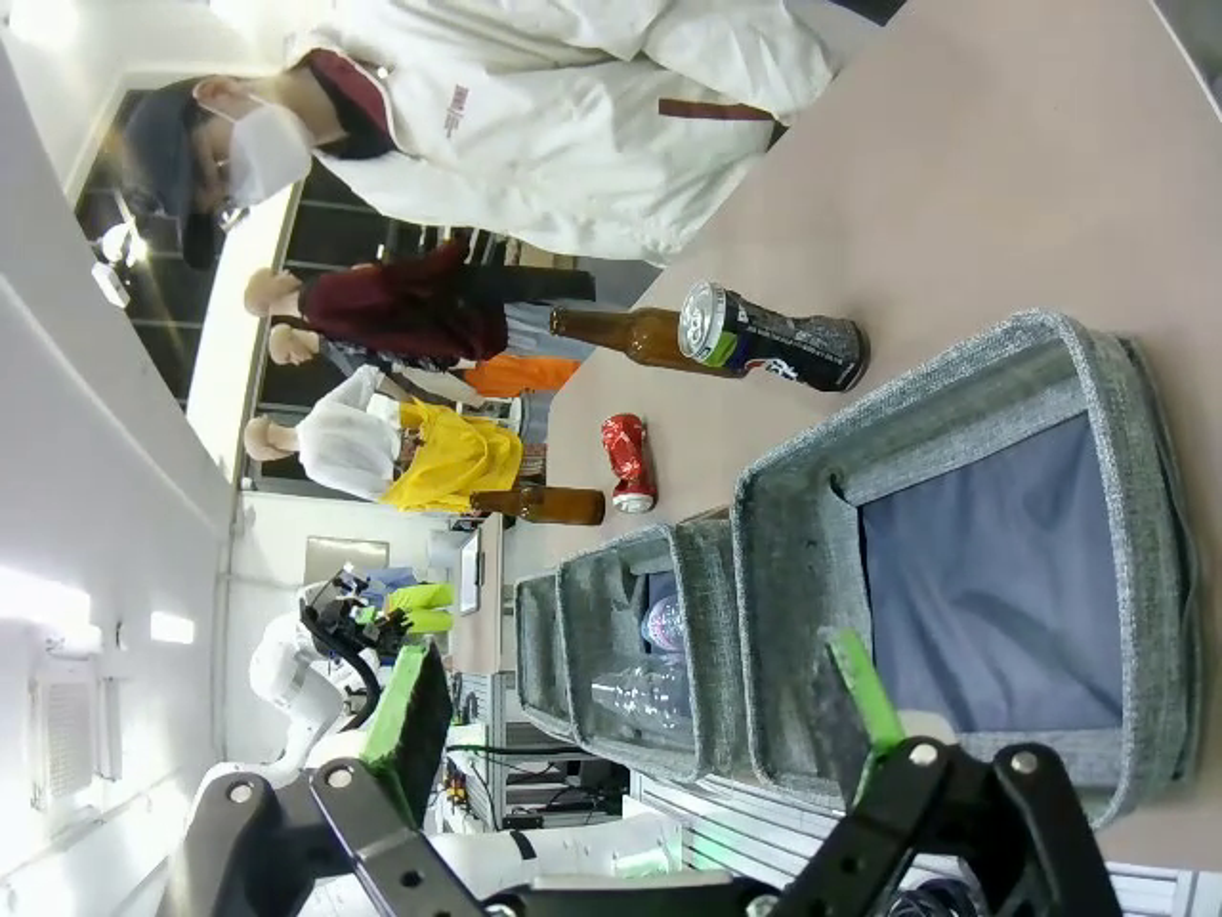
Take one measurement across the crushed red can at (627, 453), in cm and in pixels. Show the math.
Real size: about 12.1 cm
Opposite edges: (621, 416), (637, 510)
Size in pixels = sqrt((637 - 621)^2 + (510 - 416)^2) = 95 px
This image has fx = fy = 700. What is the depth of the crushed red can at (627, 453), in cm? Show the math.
Depth = focal length * real size / size in pixels = 700 * 12.1 / 95 = 89.2 cm
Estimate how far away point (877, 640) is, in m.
0.441
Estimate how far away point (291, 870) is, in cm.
8.9
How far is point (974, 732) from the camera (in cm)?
35.0
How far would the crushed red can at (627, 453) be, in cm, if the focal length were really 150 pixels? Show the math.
Depth = focal length * real size / size in pixels = 150 * 12.1 / 95 = 19.1 cm
